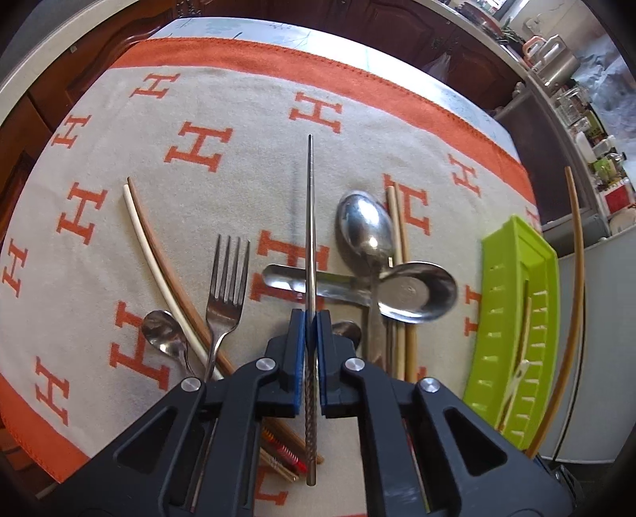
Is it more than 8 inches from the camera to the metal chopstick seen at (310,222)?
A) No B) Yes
A
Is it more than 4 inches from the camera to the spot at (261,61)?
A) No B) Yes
B
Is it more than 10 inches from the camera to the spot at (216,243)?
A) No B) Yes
A
